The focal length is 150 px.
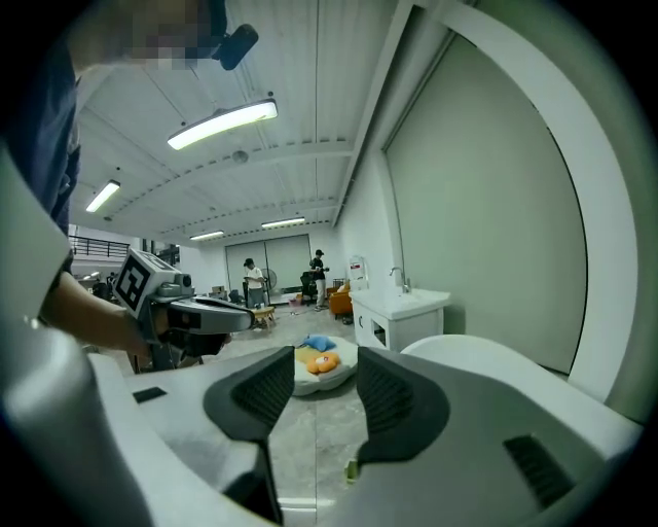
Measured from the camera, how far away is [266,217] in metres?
3.977

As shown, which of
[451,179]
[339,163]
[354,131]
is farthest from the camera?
[339,163]

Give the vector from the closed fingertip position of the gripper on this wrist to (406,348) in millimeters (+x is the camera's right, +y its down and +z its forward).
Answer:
(365, 326, 537)

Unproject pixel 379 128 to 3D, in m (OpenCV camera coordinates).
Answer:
(0.551, -1.575, 1.352)

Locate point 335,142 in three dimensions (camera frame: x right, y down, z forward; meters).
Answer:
(0.067, -1.772, 1.838)

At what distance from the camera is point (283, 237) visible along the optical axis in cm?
485.2

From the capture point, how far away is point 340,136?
1760mm

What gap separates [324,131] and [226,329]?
2.379m

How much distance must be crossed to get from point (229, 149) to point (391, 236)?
241.0cm

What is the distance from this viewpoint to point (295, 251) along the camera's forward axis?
491.7cm

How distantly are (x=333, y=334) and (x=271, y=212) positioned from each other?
10.605 feet

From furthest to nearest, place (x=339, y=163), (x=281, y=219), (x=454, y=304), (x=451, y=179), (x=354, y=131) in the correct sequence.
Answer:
(x=281, y=219) → (x=339, y=163) → (x=354, y=131) → (x=454, y=304) → (x=451, y=179)

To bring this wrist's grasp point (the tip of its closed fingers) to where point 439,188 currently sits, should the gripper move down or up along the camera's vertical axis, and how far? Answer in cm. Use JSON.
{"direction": "up", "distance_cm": 68.1}

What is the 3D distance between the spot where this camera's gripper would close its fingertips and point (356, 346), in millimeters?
1743

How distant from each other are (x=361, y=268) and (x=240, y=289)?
418.9 centimetres

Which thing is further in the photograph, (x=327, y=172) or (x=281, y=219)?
(x=281, y=219)

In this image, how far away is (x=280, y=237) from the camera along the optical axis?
4822 mm

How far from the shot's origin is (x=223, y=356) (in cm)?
183.7

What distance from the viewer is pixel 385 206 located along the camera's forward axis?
1680 mm

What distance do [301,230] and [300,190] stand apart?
1.777m

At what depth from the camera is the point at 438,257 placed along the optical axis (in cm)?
115.7

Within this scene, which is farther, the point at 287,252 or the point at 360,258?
the point at 287,252

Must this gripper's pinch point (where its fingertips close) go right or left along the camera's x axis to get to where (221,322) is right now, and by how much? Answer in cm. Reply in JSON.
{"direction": "left", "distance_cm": 12.0}

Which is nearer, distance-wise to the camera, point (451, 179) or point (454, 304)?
point (451, 179)

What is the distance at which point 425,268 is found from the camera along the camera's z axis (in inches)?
53.24

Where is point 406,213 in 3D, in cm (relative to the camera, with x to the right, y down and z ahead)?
(81.9, -59.0, 153.1)

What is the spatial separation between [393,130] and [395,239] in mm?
1275
